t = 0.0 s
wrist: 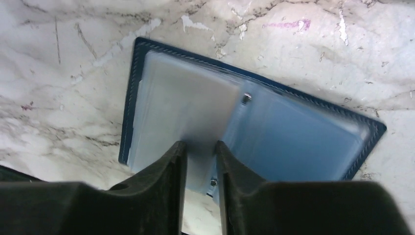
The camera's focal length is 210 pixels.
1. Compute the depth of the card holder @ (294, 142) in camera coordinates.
~14.4 cm
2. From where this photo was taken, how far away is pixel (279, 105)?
~13.8 cm
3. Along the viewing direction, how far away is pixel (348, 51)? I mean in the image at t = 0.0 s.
~12.2 cm
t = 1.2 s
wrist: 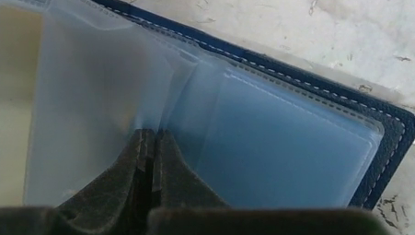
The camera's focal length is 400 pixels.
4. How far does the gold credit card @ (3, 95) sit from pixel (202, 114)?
~7.9 cm
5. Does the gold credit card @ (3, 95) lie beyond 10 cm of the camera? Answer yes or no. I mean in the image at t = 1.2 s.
yes
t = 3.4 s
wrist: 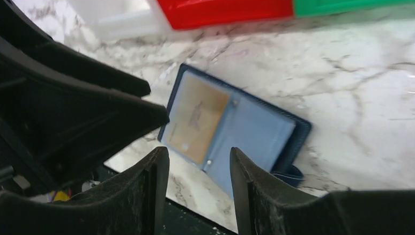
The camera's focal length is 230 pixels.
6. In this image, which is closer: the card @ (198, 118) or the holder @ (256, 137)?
the holder
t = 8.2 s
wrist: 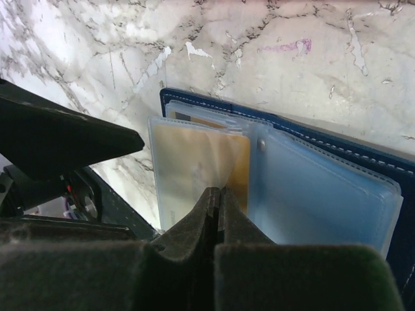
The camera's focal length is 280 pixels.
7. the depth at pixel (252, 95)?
~13.8 cm
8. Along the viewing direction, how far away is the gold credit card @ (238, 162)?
~14.2 cm
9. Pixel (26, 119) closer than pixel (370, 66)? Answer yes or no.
no
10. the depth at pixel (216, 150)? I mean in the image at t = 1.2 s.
~14.4 cm
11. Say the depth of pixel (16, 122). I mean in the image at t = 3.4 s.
~11.3 cm
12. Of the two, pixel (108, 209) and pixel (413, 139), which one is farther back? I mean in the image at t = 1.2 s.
pixel (413, 139)
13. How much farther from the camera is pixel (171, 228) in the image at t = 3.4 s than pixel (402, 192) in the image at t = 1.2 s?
15.6 cm
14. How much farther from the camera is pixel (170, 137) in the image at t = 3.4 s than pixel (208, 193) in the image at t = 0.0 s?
10.3 cm
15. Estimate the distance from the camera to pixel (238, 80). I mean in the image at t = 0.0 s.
~13.8 cm
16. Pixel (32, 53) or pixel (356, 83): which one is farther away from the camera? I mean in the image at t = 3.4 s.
pixel (356, 83)
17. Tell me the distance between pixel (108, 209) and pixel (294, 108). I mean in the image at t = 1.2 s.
~7.7 cm
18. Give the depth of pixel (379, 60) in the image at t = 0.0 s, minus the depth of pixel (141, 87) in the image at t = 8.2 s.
-8.7 cm
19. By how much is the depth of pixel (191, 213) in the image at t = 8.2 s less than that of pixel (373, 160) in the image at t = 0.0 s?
3.8 cm
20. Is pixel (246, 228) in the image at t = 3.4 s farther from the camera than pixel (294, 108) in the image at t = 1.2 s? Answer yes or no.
no
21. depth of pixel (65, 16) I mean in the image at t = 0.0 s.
~14.3 cm
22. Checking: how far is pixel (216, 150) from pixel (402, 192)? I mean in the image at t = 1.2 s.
~6.6 cm
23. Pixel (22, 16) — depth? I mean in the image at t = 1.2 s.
~13.7 cm
